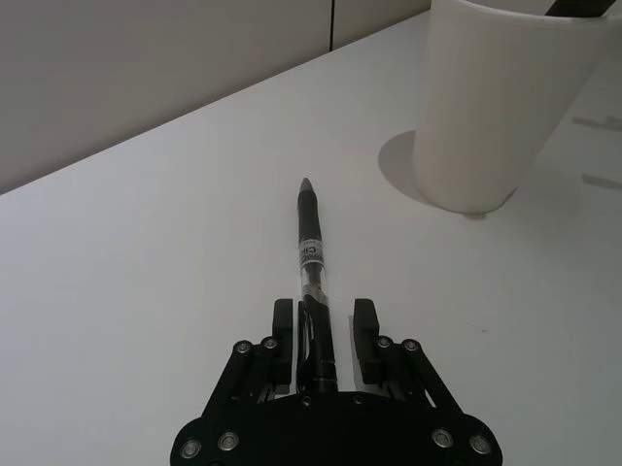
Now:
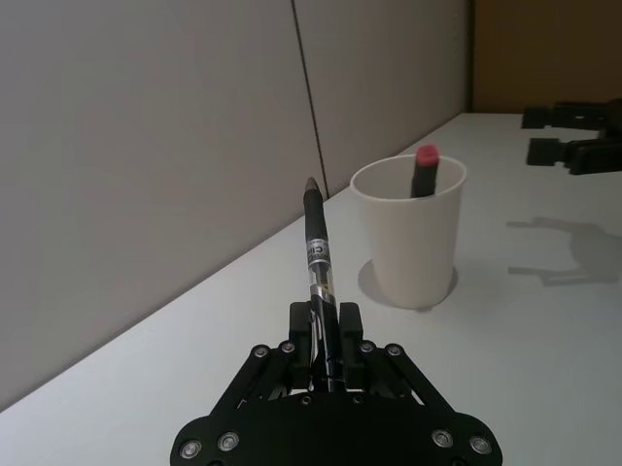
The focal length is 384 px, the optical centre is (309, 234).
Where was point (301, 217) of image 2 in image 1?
[296, 69]
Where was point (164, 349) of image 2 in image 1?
[88, 220]
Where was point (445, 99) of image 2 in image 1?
out of view
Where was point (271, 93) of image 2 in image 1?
out of view
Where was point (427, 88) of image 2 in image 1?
out of view
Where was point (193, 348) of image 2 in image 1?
[134, 224]
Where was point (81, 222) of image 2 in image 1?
out of view
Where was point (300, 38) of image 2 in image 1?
out of view
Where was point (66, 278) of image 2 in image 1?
out of view
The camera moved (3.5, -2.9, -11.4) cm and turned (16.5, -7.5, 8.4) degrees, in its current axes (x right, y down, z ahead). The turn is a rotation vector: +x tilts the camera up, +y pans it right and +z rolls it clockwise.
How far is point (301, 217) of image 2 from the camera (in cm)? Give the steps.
Match in image 1: (296, 69)
Lens distortion: small
Without the rotation = (296, 69) rotated by (-16.5, 7.5, -8.4) degrees = (331, 188)
Shift in x = 331 − 301 = 30 px
Pixels from centre = 331 − 309 = 22 px
Depth = (focal length × move right − pixels from centre × move ahead) ÷ shift = (384 × 3.5 − 22 × (-11.4)) ÷ 30 = (1344 − (-250.8)) ÷ 30 = 1594.8 ÷ 30 = 53.2 cm
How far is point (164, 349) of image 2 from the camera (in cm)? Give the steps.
Match in image 1: (88, 220)
Lens distortion: small
Without the rotation = (88, 220) rotated by (-16.5, 7.5, -8.4) degrees = (151, 358)
Shift in x = 151 − 164 = -13 px
Pixels from centre = 151 − 309 = -158 px
Depth = (focal length × move right − pixels from centre × move ahead) ÷ shift = (384 × 3.5 − (-158) × (-11.4)) ÷ (-13) = (1344 − 1801.2) ÷ (-13) = -457.2 ÷ (-13) = 35.2 cm
